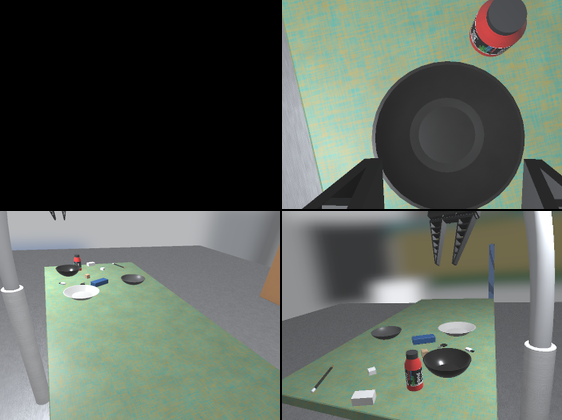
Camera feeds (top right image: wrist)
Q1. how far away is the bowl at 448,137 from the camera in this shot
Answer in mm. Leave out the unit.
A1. 417

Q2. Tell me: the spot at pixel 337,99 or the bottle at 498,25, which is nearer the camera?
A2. bottle at 498,25

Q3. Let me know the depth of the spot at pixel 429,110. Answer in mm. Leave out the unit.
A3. 418

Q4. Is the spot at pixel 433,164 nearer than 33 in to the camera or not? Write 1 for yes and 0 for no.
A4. 1

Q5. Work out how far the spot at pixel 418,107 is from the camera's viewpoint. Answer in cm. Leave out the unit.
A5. 41.6

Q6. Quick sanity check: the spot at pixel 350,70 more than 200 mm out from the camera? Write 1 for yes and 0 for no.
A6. 1

